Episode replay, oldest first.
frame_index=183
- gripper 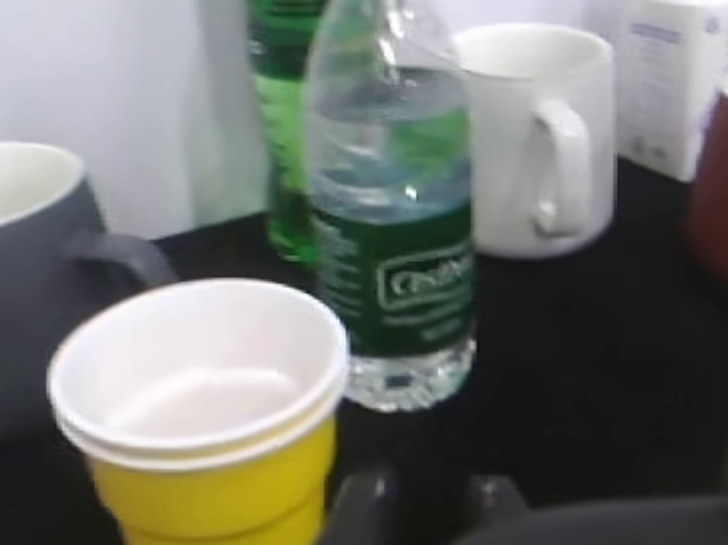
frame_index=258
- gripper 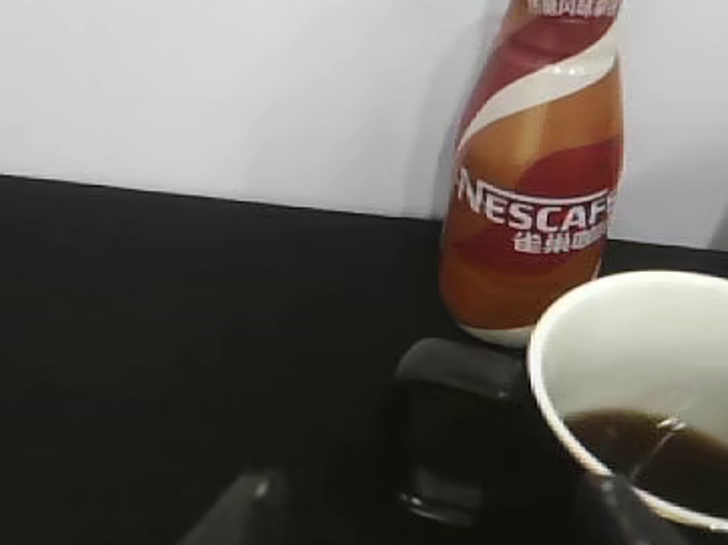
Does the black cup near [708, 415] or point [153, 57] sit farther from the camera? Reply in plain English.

Comparing how far the black cup near [708, 415] and point [153, 57] are from the camera, the farther is point [153, 57].

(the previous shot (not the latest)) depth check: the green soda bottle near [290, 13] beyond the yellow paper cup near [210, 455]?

yes

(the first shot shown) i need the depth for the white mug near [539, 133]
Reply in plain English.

The photo places the white mug near [539, 133] at a depth of 42.4 cm.

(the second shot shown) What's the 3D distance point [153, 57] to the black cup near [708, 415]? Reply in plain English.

The direct distance between point [153, 57] and the black cup near [708, 415] works out to 24.9 cm.

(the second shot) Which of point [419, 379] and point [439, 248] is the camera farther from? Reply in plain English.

Between point [439, 248] and point [419, 379], the one that lies farther from the camera is point [439, 248].

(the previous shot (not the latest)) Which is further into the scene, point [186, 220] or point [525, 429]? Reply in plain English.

Of the two, point [186, 220] and point [525, 429], the farther is point [186, 220].

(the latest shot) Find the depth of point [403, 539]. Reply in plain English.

Point [403, 539] is at a depth of 27.6 cm.

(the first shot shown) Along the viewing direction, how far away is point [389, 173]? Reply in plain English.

The distance from the camera to point [389, 173] is 31.6 cm.

